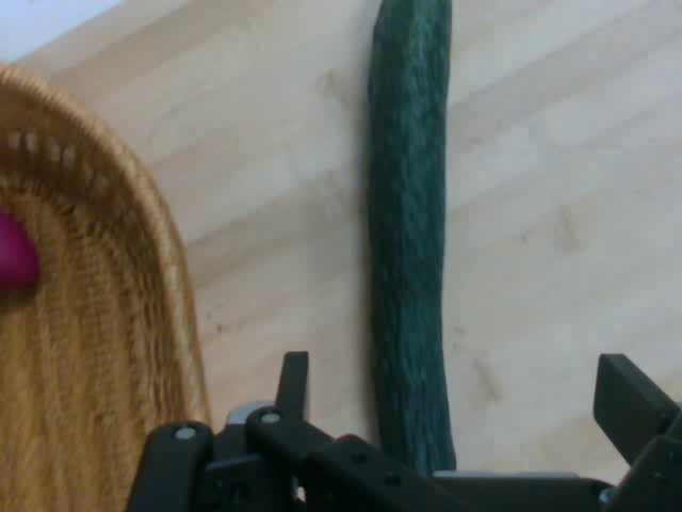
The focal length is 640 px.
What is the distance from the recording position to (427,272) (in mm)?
291

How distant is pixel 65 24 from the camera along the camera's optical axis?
1.154 feet

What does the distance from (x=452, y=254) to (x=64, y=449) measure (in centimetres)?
21.7

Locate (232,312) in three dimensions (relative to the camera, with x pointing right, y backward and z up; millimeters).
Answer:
(-56, -332, -29)

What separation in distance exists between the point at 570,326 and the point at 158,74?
25.0 cm

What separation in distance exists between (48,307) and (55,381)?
0.123ft

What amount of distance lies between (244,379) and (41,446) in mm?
106

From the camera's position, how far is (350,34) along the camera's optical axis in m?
0.341

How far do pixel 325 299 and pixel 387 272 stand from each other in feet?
0.156

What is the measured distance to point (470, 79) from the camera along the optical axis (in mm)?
335

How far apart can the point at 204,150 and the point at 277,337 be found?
0.347 ft

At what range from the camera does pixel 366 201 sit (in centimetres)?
33.2

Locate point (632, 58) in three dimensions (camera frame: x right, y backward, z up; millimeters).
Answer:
(147, -330, 100)

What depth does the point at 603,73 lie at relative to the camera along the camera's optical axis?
0.331 m

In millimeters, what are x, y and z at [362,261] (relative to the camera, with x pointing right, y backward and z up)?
(11, -329, -3)

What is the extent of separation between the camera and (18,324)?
332 millimetres

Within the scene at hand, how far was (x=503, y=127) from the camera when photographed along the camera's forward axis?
0.331 metres

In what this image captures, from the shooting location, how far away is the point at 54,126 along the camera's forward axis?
0.962ft
